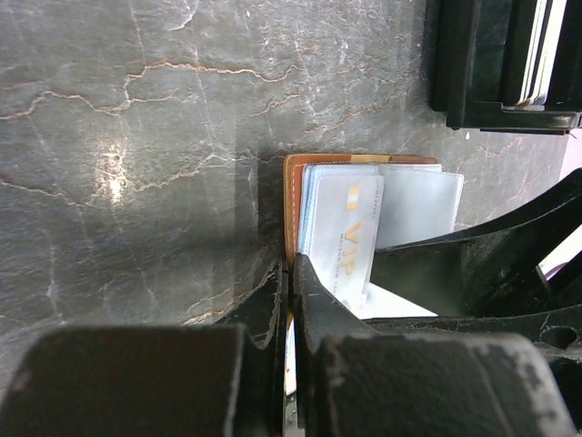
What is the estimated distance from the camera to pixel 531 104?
0.698 feet

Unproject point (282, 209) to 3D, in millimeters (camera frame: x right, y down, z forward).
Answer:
(-6, -4, 162)

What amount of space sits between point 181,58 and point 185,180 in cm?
4.0

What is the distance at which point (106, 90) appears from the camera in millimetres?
102

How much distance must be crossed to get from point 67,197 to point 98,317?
40mm

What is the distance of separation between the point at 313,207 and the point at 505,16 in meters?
0.154

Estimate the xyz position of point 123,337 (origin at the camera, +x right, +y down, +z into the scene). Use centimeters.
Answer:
(-1.7, 1.1, 3.4)

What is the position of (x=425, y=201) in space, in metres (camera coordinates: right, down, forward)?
(0.073, -0.010, 0.201)

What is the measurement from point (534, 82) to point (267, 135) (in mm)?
163

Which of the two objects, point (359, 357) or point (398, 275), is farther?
point (398, 275)

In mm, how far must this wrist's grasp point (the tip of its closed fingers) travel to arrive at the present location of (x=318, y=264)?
17

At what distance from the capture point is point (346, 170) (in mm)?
161

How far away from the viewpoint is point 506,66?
7.72 inches

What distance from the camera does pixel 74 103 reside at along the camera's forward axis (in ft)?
0.318

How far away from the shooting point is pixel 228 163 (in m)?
0.136

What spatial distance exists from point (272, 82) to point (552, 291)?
0.159 m

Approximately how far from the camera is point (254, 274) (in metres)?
0.158

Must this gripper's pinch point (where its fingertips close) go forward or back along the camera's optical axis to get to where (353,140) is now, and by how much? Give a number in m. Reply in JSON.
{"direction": "forward", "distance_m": 0.039}

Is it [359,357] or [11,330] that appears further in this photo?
[11,330]

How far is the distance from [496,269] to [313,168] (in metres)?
0.109

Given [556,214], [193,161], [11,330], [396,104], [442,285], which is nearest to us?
[11,330]

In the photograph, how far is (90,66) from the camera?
98 millimetres

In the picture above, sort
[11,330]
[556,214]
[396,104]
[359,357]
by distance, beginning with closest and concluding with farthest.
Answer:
1. [359,357]
2. [11,330]
3. [556,214]
4. [396,104]

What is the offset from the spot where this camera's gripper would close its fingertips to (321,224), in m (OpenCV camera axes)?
(0.013, -0.017, 0.008)

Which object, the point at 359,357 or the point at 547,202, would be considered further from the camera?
the point at 547,202

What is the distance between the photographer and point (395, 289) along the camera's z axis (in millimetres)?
199

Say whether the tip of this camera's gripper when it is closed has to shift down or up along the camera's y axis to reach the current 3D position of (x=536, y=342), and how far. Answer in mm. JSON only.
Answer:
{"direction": "down", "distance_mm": 21}
